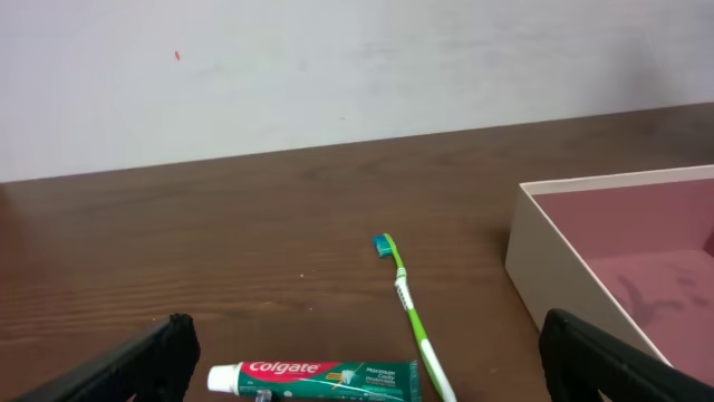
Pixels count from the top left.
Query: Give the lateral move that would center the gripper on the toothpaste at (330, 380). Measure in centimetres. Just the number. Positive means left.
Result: 1.9
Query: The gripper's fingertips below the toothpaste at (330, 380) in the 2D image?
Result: no
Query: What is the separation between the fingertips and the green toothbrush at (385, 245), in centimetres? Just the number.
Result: 28.1
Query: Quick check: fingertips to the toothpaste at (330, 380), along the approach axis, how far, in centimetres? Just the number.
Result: 9.5
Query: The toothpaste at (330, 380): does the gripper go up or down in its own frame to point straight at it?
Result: down
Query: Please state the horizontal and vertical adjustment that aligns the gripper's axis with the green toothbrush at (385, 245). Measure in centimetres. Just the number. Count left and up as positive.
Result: [-2.6, -13.3]
